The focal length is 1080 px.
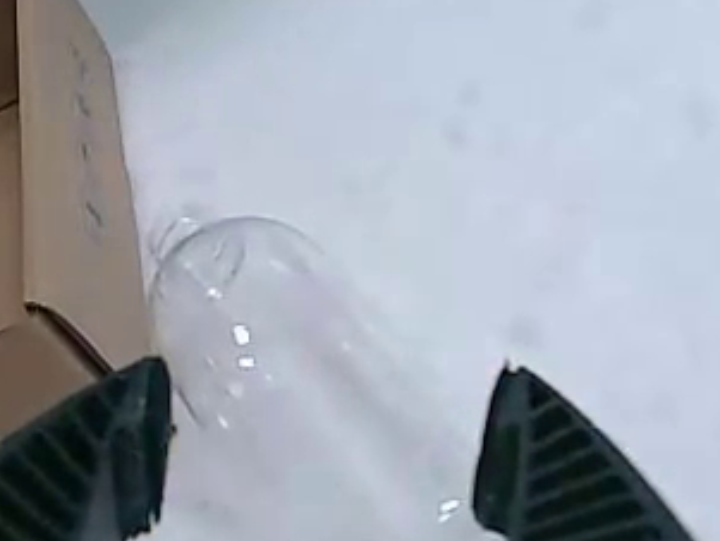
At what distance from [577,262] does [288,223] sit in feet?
0.253

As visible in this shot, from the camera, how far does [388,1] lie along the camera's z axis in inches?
13.17

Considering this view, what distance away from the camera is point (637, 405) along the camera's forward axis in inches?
8.70

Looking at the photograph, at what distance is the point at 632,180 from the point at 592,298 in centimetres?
3.4

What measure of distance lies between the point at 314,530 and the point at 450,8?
167mm

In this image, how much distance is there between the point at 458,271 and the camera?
0.256m

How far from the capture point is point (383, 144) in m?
0.292

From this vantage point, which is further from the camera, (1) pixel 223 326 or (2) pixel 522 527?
(1) pixel 223 326

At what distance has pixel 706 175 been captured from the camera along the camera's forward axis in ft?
0.825

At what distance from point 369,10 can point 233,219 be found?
88mm

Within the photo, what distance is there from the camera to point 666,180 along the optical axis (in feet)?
0.833

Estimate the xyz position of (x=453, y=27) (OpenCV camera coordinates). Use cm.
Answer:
(2.6, -7.0, 31.6)

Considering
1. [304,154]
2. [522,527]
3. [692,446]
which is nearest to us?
[522,527]

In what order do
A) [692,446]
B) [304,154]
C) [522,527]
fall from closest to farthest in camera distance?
1. [522,527]
2. [692,446]
3. [304,154]

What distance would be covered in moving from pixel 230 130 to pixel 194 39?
5.5 cm

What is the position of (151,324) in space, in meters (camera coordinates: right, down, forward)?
(-0.053, 0.014, 0.271)

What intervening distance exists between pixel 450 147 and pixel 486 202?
0.077 feet

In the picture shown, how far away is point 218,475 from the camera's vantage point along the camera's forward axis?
239 millimetres

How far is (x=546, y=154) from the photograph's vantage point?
0.271 meters

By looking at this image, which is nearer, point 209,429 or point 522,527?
point 522,527

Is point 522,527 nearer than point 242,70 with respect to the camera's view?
Yes

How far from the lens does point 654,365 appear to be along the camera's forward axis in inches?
8.87

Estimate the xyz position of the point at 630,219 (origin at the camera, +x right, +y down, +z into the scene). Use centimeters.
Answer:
(6.0, -1.2, 25.1)
